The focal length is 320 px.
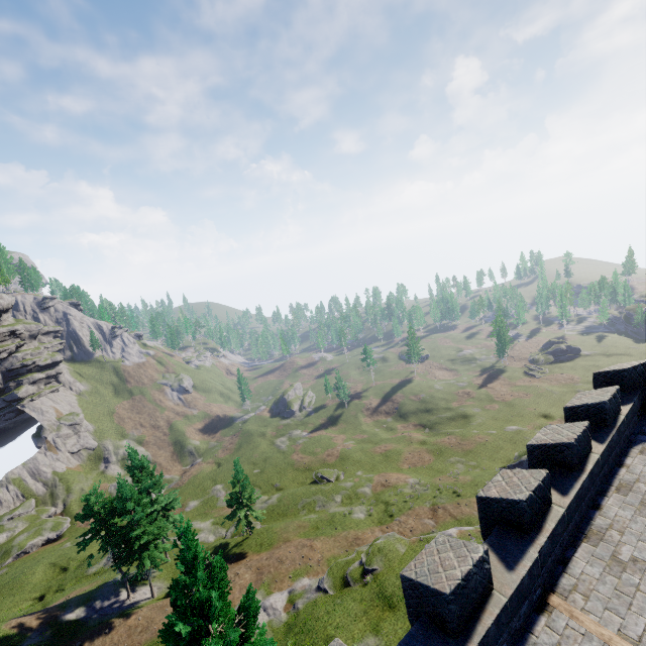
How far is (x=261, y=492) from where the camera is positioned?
55.8m

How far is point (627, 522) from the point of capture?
8336 mm

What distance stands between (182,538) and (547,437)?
12.1 m

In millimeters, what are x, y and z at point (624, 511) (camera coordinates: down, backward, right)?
(5036, -8641, 8060)

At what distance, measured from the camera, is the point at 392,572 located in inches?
1009

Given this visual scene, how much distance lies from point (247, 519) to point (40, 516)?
41.1 meters

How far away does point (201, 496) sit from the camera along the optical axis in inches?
2286

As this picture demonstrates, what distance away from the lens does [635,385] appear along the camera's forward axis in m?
12.2

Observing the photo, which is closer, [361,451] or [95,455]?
[361,451]

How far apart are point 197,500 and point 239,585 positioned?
29478 mm

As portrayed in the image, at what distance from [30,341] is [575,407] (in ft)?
312

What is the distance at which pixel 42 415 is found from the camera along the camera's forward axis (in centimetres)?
6581

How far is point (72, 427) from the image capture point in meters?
68.0

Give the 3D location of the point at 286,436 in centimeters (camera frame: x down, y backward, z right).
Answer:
(2650, -7538, -860)

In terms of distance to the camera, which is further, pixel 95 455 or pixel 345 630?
pixel 95 455

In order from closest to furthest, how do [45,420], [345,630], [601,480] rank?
[601,480], [345,630], [45,420]

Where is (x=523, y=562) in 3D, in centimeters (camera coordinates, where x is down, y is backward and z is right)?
(508, -684, 425)

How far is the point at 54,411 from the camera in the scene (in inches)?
2675

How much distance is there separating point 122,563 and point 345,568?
21.5 metres

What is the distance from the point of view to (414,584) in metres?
6.32

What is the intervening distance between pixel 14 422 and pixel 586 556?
96.0m

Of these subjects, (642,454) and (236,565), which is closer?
(642,454)

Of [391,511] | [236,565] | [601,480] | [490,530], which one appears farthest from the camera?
[391,511]
